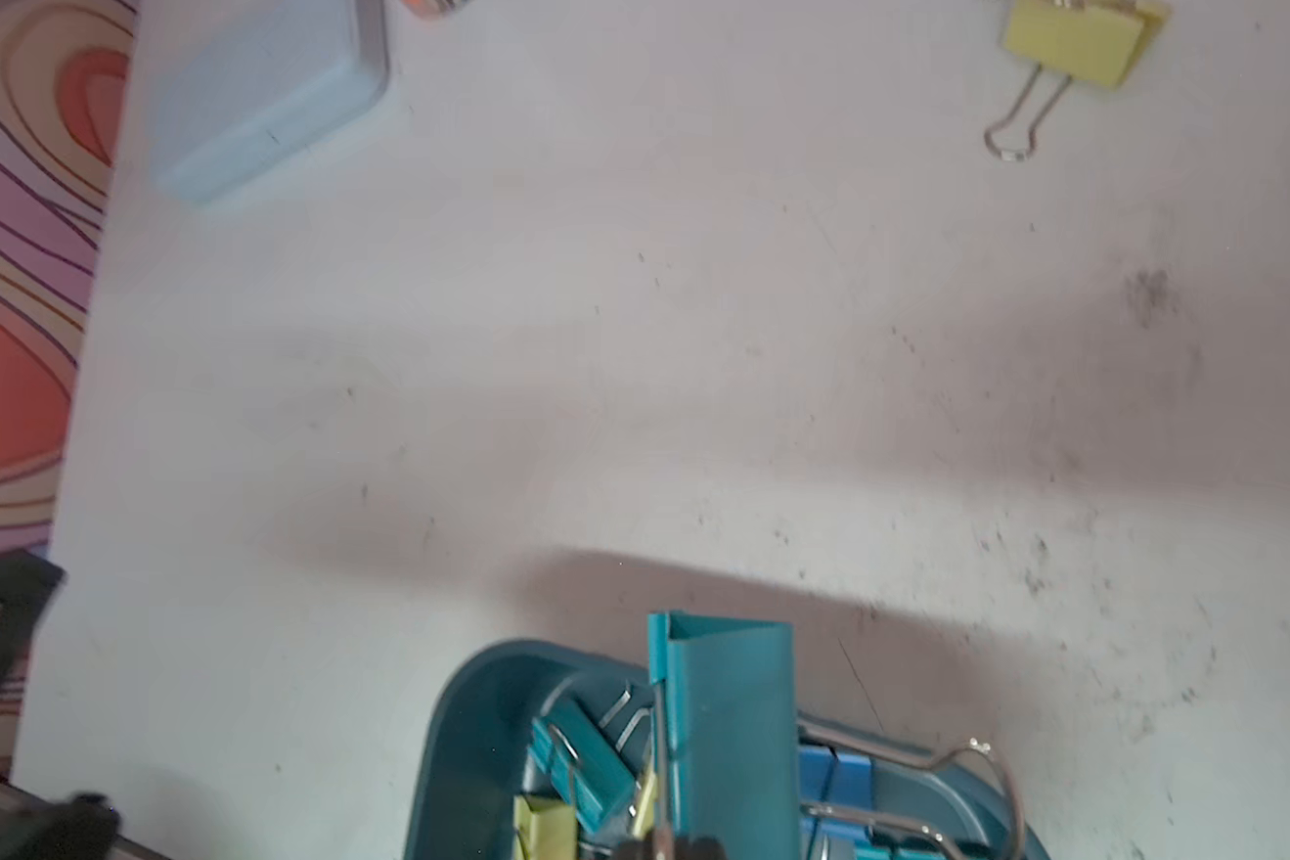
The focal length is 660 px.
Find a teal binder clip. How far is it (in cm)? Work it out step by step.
Location: (754, 751)
Endpoints: (668, 775), (796, 767)
Span in pixels = √((796 - 668)² + (775 - 767)²) = 128 px
Actual span ≈ 2.4 cm
Depth = focal length × actual span / span in pixels = 660 × 2.4 / 128 = 12.4 cm
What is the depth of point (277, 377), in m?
0.435
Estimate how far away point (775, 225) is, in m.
0.320
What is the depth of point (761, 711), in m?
0.120
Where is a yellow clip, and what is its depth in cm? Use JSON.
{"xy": [546, 816], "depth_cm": 31.1}
